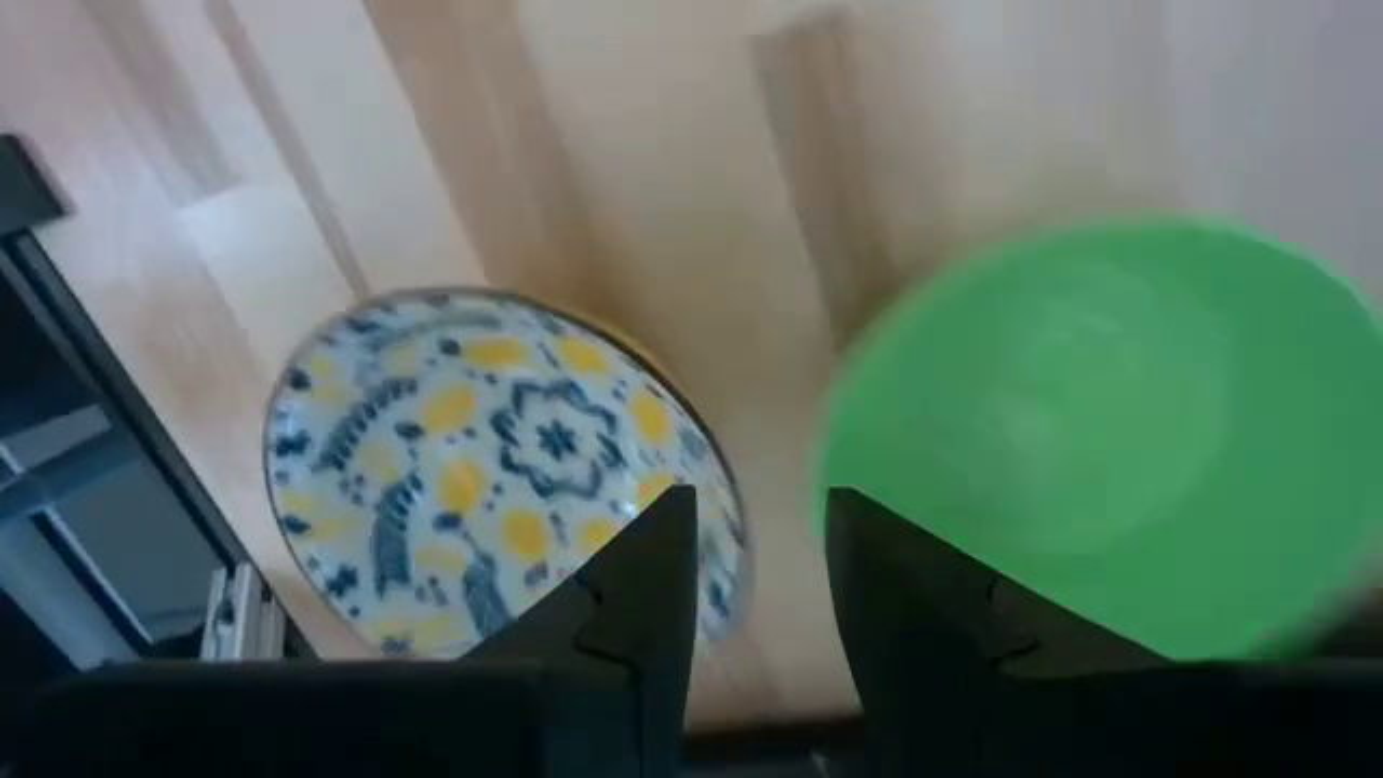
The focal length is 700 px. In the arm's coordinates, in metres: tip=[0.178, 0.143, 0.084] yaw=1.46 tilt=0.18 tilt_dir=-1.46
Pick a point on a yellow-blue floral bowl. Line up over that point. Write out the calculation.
Yellow-blue floral bowl: at (498, 467)
Spot straight below the gripper: (789, 330)
Gap right in the image: about -0.084 m
Gap up in the image: about -0.043 m
Image right, in the arm's axes = (cos(yaw), sin(yaw)) = (cos(1.46), sin(1.46)) = (0.111, 0.994)
Image up, in the arm's axes = (-sin(yaw), cos(yaw)) = (-0.994, 0.111)
Move = gap right * image right + gap up * image up = -0.084 * (0.111, 0.994) + (-0.043) * (-0.994, 0.111) = (0.033, -0.088) m
Target = tip + move = (0.178, 0.143) + (0.033, -0.088) = (0.211, 0.055) m
Length of the move = sqrt(0.033^2 + (-0.088)^2) = 0.094 m
Lined up to begin with (within 0.02 m)? 0.094 >= 0.02, so no
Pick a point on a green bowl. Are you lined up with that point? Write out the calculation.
Green bowl: at (1103, 433)
Spot straight below the gripper: (789, 330)
Gap right in the image: about 0.085 m
Gap up in the image: about -0.022 m
Image right, in the arm's axes = (cos(yaw), sin(yaw)) = (cos(1.46), sin(1.46)) = (0.111, 0.994)
Image up, in the arm's axes = (-sin(yaw), cos(yaw)) = (-0.994, 0.111)
Move = gap right * image right + gap up * image up = 0.085 * (0.111, 0.994) + (-0.022) * (-0.994, 0.111) = (0.031, 0.082) m
Target = tip + move = (0.178, 0.143) + (0.031, 0.082) = (0.209, 0.225) m
Length of the move = sqrt(0.031^2 + 0.082^2) = 0.088 m
Lined up (within 0.02 m)? 0.088 >= 0.02, so no
